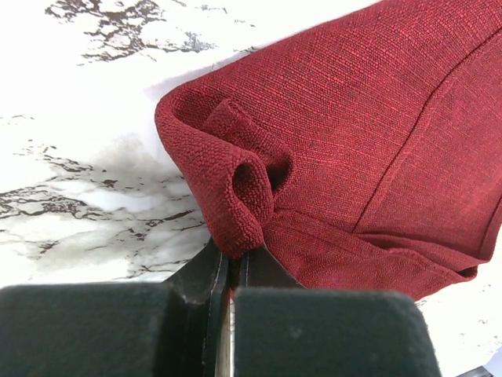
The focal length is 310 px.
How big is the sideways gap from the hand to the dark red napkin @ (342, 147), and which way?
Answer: Right by 5.1 centimetres
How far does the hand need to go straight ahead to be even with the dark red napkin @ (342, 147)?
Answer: 3.4 centimetres
